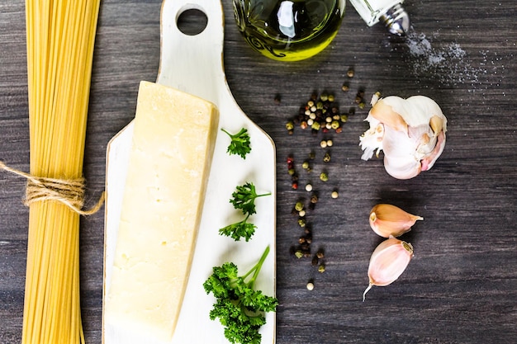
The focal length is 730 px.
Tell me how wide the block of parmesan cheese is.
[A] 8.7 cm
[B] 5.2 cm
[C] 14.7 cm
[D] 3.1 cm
[B]
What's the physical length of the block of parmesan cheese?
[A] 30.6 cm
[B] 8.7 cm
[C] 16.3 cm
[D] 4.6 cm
[C]
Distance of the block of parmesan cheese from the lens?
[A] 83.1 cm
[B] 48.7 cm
[B]
